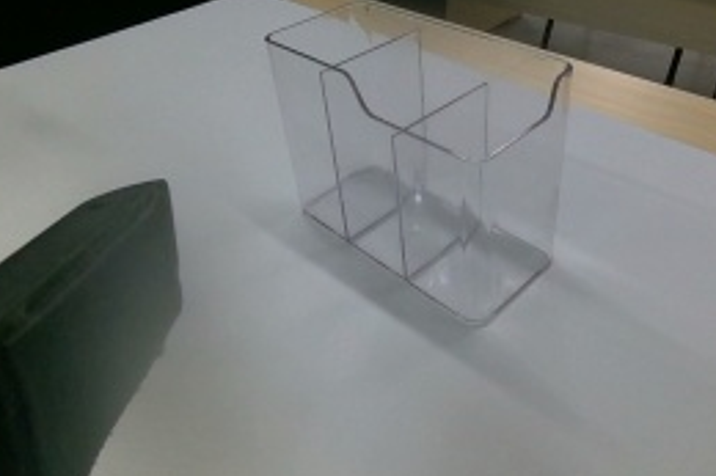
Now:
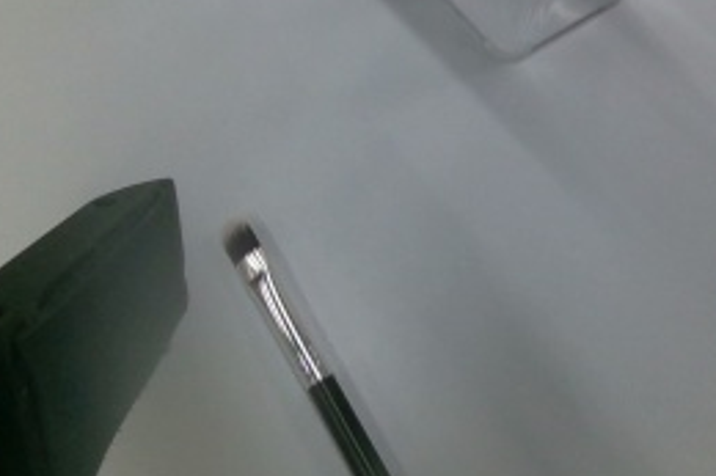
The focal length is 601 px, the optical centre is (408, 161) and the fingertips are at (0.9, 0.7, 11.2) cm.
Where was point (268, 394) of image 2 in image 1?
out of view
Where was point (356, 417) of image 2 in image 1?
out of view
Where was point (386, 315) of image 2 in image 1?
out of view
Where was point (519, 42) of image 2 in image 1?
[483, 310]
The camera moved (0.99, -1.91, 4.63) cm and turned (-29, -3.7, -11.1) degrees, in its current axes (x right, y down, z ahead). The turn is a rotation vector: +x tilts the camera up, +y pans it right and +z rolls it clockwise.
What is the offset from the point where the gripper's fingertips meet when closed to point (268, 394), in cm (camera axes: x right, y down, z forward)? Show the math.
In image 1: out of view, so can't triangulate
Depth by eye ~ 15.3 cm
Right of the camera = (x - centre x) * depth / focal length = (268 - 408) * 15.3 / 601 = -3.6 cm
Down from the camera = (y - centre y) * depth / focal length = (394 - 161) * 15.3 / 601 = 5.9 cm
Offset = (right, down, depth) - fingertips = (-3.6, 5.9, 15.3) - (0.9, 0.7, 11.2) = (-4.5, 5.2, 4.1) cm
Between the fingers? no
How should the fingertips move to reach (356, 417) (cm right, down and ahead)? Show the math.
In image 1: out of view, so can't triangulate
Depth by eye ~ 15.1 cm
Right of the camera = (x - centre x) * depth / focal length = (356 - 408) * 15.1 / 601 = -1.3 cm
Down from the camera = (y - centre y) * depth / focal length = (417 - 161) * 15.1 / 601 = 6.4 cm
Offset = (right, down, depth) - fingertips = (-1.3, 6.4, 15.1) - (0.9, 0.7, 11.2) = (-2.2, 5.7, 3.9) cm
Between the fingers? no
